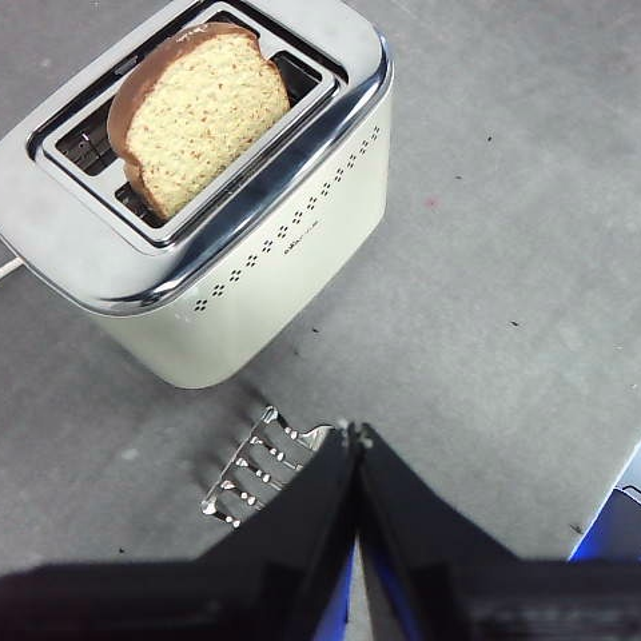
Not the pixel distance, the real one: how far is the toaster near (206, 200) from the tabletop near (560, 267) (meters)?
0.319 m
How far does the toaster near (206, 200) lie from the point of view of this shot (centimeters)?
34.5 cm
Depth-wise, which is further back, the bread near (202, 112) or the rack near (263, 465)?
the rack
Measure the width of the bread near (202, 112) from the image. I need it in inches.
2.9 in
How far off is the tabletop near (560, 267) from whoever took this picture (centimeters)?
52.6 cm
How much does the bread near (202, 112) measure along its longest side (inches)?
4.1 in
